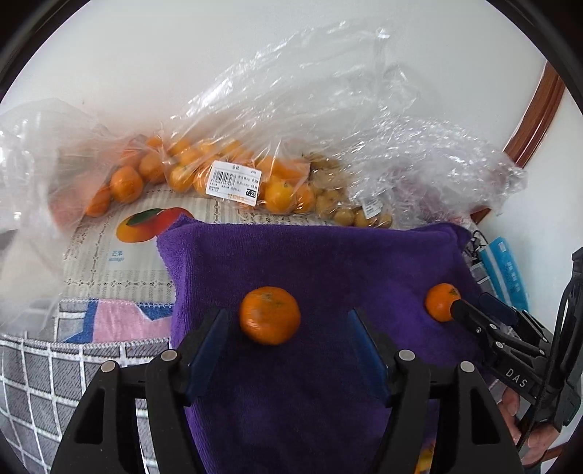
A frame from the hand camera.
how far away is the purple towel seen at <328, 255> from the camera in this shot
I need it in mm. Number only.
205
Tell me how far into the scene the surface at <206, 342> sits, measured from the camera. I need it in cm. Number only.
7.9
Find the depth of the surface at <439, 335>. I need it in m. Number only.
0.195
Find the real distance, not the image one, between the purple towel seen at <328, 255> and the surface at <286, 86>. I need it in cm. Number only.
17.2
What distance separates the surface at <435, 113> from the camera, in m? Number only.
0.269
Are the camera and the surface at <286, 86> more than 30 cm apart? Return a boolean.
False
